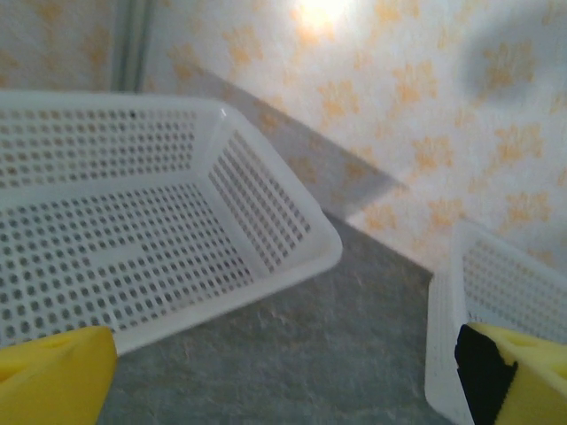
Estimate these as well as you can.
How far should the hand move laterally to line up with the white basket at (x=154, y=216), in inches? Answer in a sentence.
Compared with the fingertips, the white basket at (x=154, y=216) sits off to the side by 6 in left.
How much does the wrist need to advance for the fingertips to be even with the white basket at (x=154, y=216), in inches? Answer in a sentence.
In the gripper's forward direction, the gap from the tips to the white basket at (x=154, y=216) measures 12 in.
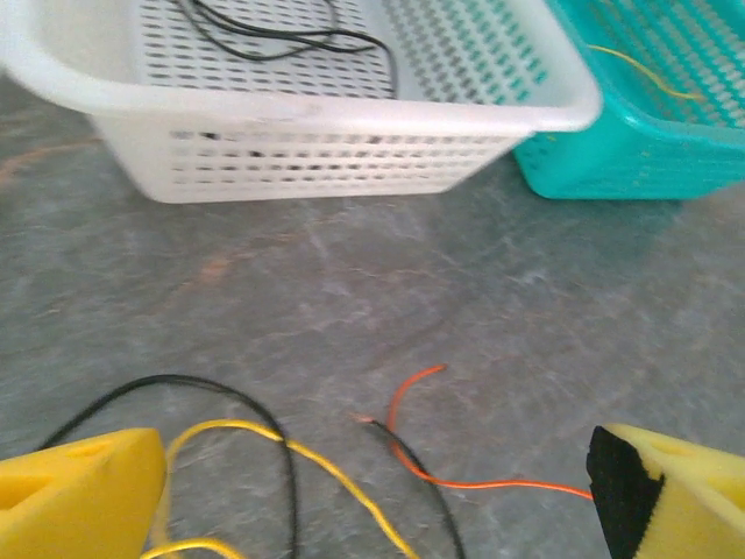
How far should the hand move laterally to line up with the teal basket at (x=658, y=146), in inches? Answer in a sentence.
Compared with the fingertips, the teal basket at (x=658, y=146) sits off to the side by 7 in right.
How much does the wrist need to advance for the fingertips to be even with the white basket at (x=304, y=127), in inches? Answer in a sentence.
In the gripper's forward direction, the gap from the tips to the white basket at (x=304, y=127) measures 4 in.
